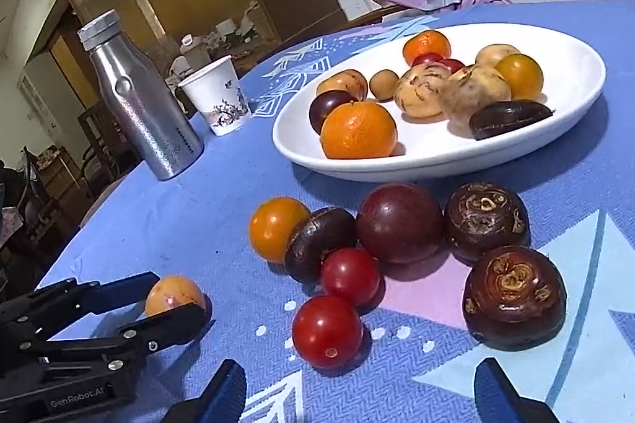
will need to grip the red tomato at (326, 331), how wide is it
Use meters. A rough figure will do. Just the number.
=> 0.03
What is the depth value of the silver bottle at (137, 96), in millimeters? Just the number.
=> 333
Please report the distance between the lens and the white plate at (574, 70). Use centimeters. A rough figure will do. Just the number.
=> 22
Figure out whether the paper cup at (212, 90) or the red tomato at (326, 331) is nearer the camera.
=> red tomato
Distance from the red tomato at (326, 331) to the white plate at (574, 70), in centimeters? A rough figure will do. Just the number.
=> 25
